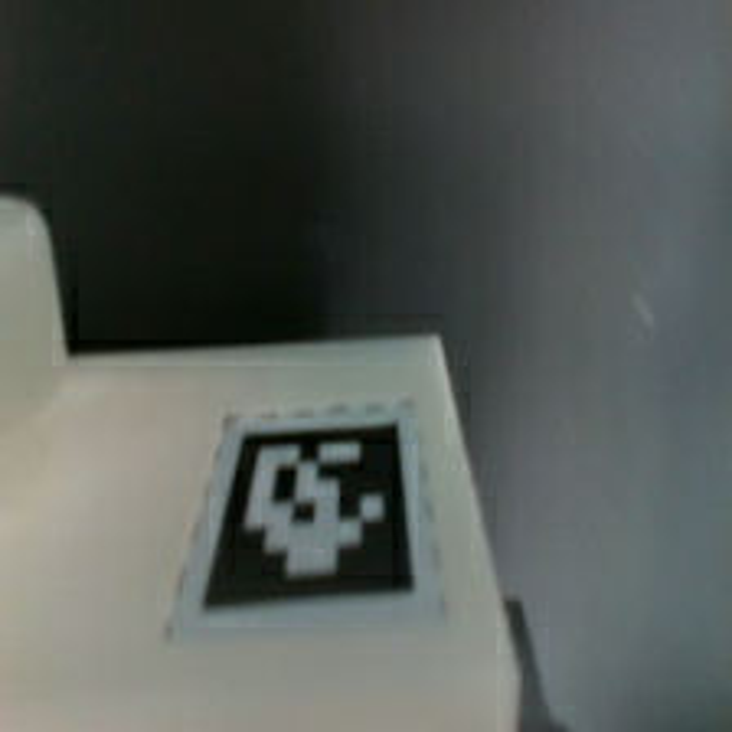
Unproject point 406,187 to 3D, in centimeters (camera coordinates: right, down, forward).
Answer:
(0.7, -2.0, 10.4)

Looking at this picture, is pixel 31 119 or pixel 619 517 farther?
pixel 619 517

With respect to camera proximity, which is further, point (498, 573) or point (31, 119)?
point (498, 573)

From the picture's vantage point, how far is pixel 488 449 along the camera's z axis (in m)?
0.117

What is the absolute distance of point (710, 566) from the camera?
0.130 metres

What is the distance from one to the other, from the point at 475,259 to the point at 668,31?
0.045m

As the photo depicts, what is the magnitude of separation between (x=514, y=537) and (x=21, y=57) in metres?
0.116

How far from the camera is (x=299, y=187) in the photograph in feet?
0.335

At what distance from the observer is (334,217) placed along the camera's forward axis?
4.08 inches

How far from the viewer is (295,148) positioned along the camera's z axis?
10.0 centimetres

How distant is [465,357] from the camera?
0.368 ft

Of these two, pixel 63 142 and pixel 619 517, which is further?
pixel 619 517

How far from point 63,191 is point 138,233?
1.4 centimetres

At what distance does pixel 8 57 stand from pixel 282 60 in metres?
0.049

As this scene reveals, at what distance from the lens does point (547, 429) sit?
4.63 inches

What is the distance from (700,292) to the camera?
0.115m

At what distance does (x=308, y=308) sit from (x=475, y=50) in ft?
0.143

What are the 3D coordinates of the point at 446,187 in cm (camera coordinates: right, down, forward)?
(1.5, -2.0, 10.4)

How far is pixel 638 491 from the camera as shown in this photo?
12.3 cm

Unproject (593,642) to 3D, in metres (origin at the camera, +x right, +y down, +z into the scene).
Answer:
(0.056, 0.040, 0.131)
